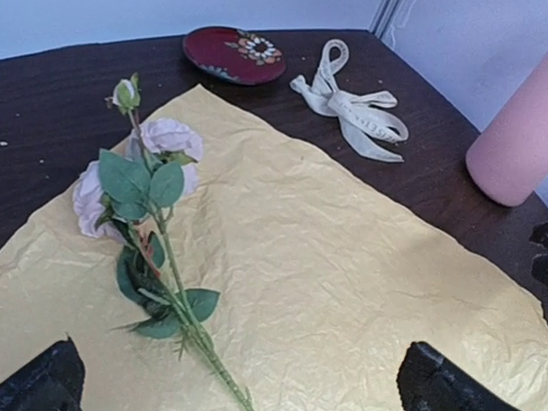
the cream ribbon left-right offset	right by 162 millimeters
the cream ribbon depth value	493 millimeters
